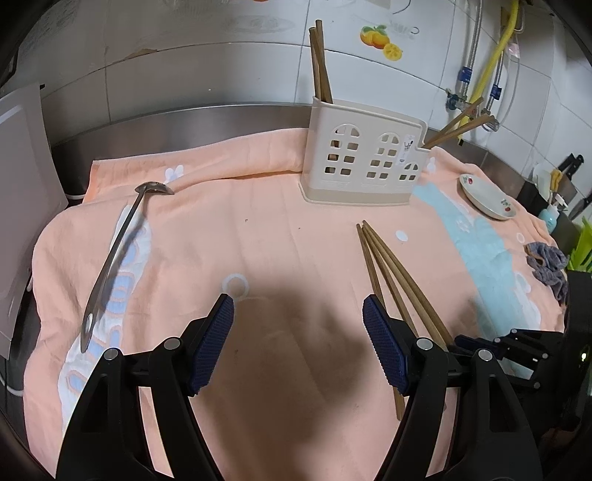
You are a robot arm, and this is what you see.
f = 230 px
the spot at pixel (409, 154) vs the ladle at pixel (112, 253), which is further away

spot at pixel (409, 154)

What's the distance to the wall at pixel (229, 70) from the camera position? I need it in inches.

10.6

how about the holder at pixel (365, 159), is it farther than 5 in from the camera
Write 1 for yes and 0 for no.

1

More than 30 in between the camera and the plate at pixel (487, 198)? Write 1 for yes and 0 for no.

0

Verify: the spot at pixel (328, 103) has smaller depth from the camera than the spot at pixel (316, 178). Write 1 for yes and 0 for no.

1

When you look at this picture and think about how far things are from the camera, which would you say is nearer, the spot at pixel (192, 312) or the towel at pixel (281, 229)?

spot at pixel (192, 312)

